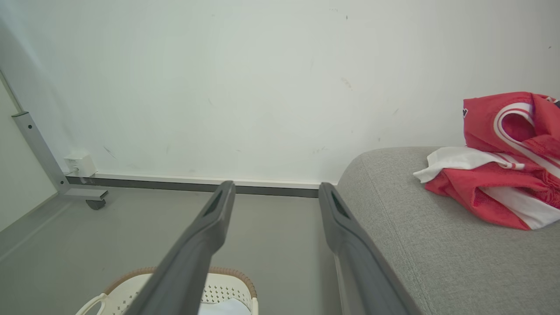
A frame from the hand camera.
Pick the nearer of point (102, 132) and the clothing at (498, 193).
clothing at (498, 193)
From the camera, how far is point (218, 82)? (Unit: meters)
0.668
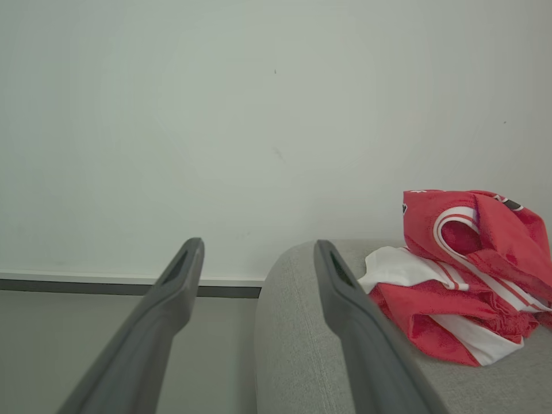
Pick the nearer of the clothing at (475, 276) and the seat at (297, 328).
clothing
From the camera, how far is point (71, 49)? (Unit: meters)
0.540
